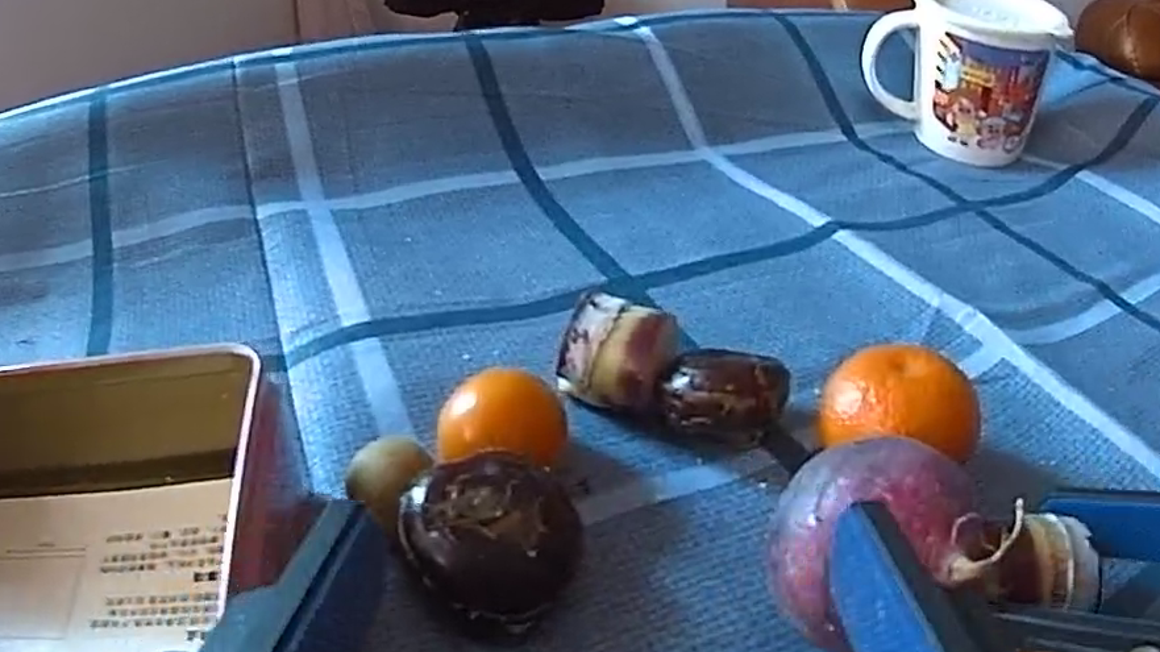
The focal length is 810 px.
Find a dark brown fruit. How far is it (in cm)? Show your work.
Location: (491, 531)
Edges: (429, 472), (557, 600)
Size in pixels = √((557 - 429)² + (600 - 472)²) = 181 px
Real size ≈ 4.2 cm
Distance = focal length · real size / size in pixels = 810 · 4.2 / 181 = 18.8 cm
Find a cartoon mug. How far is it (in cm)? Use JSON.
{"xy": [989, 37], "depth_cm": 39.9}
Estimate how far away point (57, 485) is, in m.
0.204
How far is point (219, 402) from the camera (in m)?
0.202
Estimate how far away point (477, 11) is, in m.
1.976
